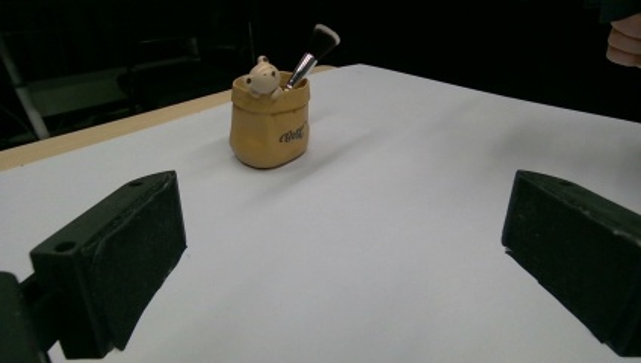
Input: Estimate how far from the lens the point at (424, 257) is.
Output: Maybe 23.7 cm.
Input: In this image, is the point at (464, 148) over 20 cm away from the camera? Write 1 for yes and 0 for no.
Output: 1
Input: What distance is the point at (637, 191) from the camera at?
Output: Roughly 32.6 cm from the viewpoint.
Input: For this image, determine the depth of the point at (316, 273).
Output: I'd say 22.1 cm.
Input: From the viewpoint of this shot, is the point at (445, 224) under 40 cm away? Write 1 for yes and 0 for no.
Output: 1
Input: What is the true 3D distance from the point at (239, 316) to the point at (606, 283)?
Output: approx 17.3 cm
